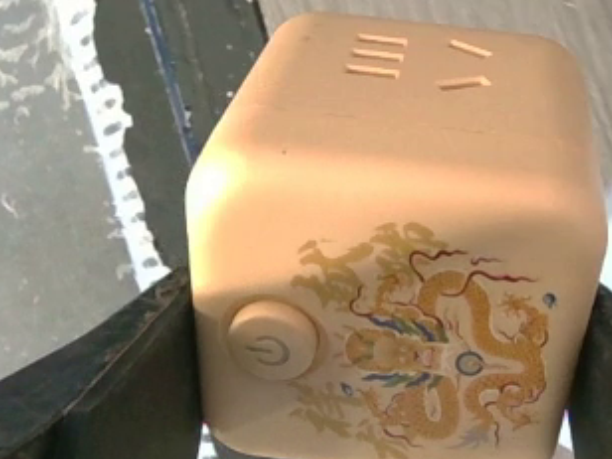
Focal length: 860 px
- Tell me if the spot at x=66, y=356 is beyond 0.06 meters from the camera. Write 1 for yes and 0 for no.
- 1
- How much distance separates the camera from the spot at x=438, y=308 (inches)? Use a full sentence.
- The distance from the camera to the spot at x=438, y=308 is 4.5 inches.
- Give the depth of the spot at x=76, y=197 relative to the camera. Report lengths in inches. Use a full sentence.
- The spot at x=76, y=197 lies at roughly 17.7 inches from the camera.
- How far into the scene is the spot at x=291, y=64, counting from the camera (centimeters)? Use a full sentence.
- The distance between the lens and the spot at x=291, y=64 is 13.3 centimeters.
